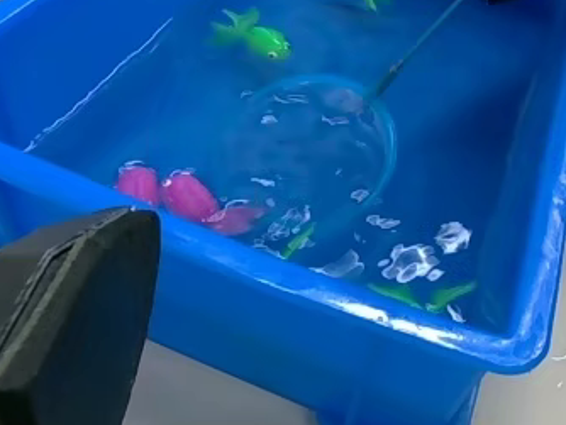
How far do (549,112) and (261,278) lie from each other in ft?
0.436

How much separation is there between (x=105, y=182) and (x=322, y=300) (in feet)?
0.419

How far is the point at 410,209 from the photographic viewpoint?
26.4 centimetres

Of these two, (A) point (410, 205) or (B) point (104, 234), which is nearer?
(B) point (104, 234)

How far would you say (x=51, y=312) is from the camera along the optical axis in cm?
6.8

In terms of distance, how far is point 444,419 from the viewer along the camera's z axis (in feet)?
0.629

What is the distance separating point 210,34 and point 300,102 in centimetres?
5.6

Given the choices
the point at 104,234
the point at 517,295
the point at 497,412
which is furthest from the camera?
the point at 497,412

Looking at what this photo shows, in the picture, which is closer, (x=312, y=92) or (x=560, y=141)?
(x=560, y=141)

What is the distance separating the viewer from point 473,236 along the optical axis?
0.255 meters

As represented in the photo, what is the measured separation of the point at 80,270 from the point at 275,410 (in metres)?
0.160

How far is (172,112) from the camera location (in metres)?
0.286

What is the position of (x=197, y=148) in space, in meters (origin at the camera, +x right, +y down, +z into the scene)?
(-0.035, -0.027, 0.280)

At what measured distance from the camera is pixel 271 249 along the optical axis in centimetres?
24.7

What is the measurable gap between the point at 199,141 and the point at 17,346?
0.727 ft

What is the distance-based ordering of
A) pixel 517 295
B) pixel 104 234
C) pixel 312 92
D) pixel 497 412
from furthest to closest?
pixel 312 92 → pixel 497 412 → pixel 517 295 → pixel 104 234

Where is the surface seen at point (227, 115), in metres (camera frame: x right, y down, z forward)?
(-0.024, -0.042, 0.293)

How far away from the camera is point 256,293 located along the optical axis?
0.177 metres

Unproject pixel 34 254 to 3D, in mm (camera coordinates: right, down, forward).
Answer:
(-27, 5, 77)

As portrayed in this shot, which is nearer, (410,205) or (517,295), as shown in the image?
(517,295)

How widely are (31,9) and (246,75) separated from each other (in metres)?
0.109

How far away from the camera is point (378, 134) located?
29.1 centimetres

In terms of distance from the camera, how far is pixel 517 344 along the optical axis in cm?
15.3
